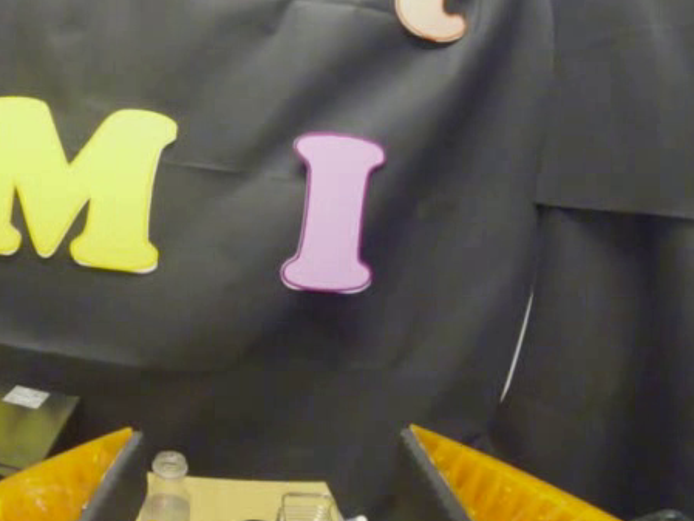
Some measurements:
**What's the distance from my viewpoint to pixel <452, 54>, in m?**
0.879 m

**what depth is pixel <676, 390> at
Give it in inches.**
23.5 in

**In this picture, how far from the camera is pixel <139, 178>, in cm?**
74.7 cm

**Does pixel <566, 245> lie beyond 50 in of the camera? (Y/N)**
N

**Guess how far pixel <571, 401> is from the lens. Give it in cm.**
79.9 cm

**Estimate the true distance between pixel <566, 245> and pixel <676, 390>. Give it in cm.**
39.1 cm

